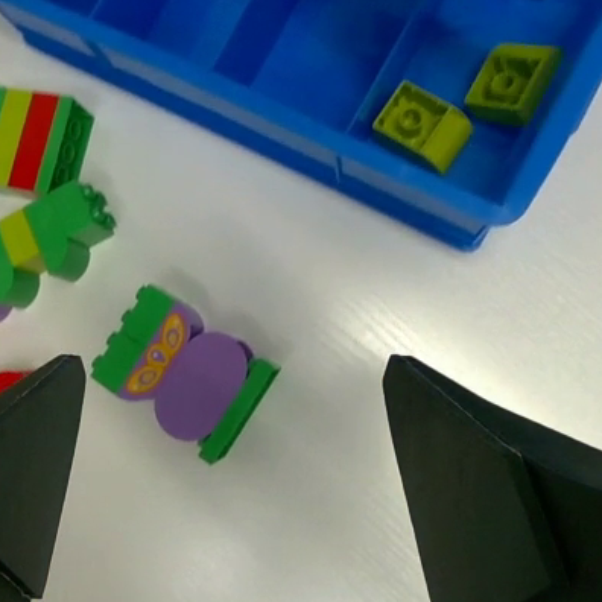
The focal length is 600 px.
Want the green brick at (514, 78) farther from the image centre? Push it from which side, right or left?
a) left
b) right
a) left
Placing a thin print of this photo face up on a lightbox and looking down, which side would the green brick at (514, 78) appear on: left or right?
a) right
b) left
a) right
